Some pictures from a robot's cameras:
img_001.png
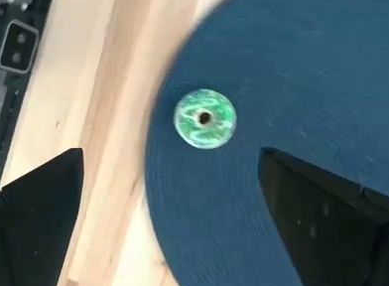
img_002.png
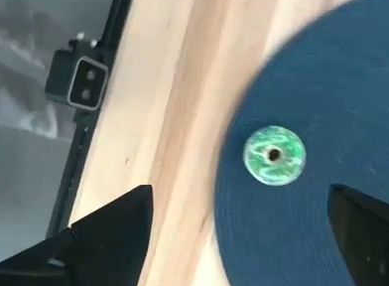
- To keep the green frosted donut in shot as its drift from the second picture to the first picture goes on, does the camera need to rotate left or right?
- Left.
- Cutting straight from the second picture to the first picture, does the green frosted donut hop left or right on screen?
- Left.
